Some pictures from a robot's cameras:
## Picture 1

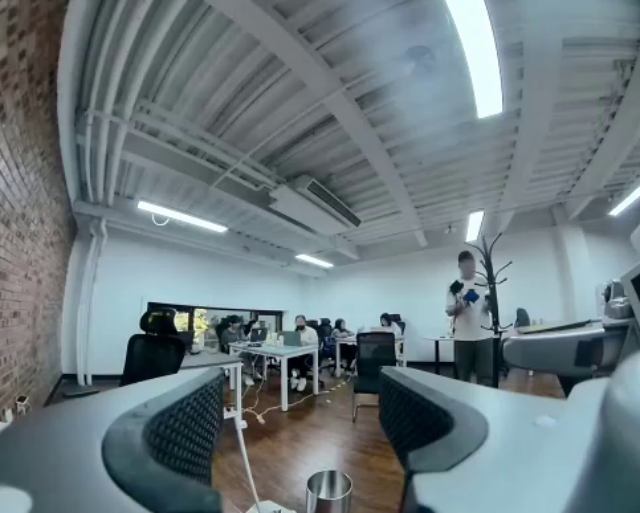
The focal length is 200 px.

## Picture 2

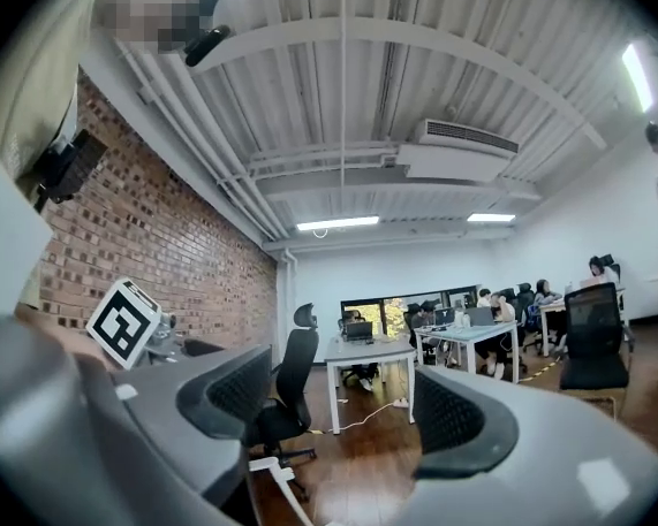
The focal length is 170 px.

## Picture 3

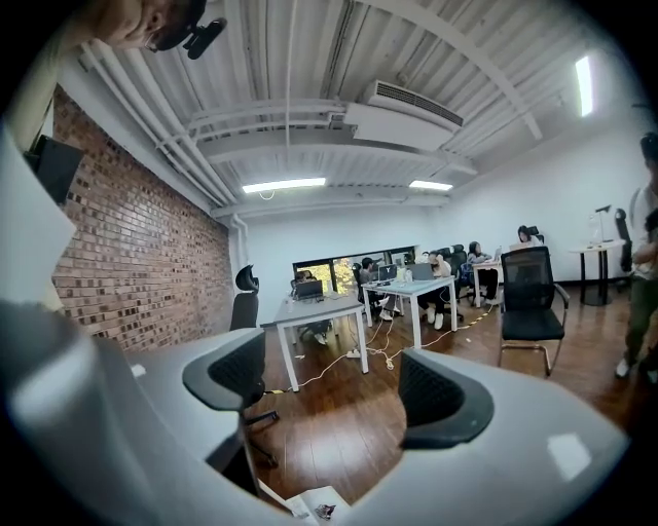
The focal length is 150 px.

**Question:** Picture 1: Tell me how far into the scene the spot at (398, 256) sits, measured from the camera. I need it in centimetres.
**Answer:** Roughly 459 cm.

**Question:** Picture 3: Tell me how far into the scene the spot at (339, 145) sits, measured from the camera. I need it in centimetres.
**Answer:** Roughly 169 cm.

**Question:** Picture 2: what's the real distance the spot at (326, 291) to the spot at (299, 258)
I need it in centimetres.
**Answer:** Roughly 93 cm.

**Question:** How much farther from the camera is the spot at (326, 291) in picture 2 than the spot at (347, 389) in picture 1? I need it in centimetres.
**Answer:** 80 cm.

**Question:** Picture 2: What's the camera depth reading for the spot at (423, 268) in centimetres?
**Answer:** Roughly 346 cm.

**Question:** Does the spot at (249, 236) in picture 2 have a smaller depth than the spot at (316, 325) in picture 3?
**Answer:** No.

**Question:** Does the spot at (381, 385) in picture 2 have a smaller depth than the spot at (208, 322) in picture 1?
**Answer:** Yes.

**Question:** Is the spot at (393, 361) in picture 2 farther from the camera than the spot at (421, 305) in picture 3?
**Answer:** Yes.

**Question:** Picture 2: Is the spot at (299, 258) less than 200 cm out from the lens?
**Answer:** No.

